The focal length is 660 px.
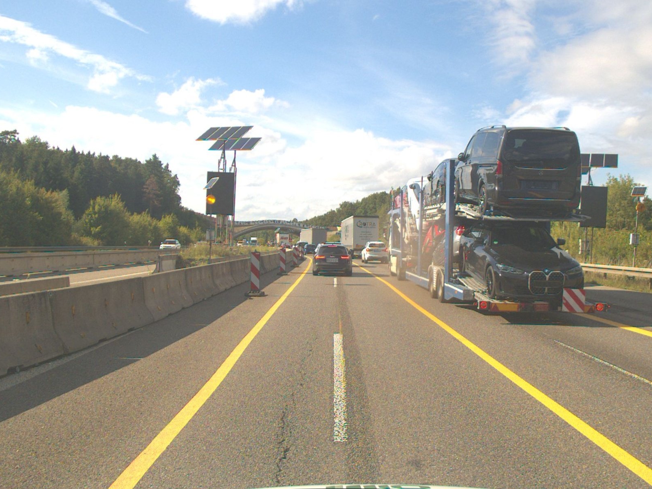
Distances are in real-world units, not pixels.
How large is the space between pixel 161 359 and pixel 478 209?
816 cm

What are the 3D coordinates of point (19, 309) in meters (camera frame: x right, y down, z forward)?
(-3.67, 0.74, 7.99)

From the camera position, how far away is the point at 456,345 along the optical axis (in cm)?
988

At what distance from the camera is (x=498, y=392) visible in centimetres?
670

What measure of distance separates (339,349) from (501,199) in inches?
209

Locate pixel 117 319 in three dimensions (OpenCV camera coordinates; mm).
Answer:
(-3341, 1150, 10682)

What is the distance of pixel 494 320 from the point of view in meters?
13.3

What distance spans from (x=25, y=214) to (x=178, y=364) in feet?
179

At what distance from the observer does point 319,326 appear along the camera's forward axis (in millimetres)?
12127

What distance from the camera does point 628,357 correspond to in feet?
29.4

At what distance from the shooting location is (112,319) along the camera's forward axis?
10485mm

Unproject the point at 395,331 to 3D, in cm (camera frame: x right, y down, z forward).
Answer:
(121, 145, 1141)

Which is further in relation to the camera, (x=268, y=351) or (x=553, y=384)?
(x=268, y=351)

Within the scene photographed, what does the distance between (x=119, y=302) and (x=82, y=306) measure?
4.33ft

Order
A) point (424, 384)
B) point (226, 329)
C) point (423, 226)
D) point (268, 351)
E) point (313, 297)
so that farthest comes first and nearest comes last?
point (423, 226), point (313, 297), point (226, 329), point (268, 351), point (424, 384)

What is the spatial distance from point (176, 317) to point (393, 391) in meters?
7.45

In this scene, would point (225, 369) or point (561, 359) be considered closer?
point (225, 369)

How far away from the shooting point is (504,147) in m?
13.0

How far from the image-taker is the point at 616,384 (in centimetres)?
715

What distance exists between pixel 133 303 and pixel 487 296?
6854mm

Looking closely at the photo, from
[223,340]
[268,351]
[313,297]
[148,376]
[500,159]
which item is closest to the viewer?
[148,376]

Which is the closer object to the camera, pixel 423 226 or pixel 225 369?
pixel 225 369

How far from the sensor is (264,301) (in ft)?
55.3
